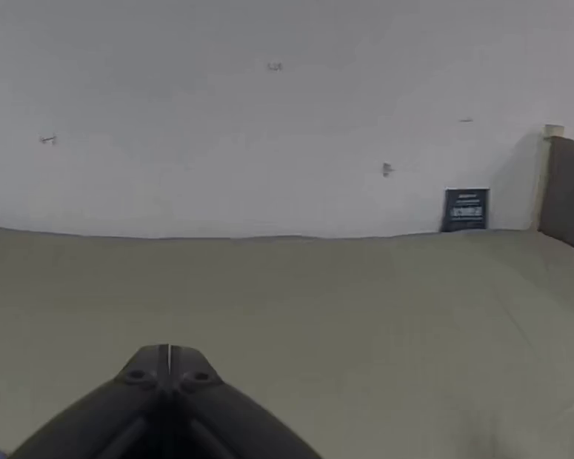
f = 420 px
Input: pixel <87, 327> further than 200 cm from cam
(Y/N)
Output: N
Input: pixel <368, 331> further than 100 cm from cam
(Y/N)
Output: N
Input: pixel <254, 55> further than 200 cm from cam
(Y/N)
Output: N
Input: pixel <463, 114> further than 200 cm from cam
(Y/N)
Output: N
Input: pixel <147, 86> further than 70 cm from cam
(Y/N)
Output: Y
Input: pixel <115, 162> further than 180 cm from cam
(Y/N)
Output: N
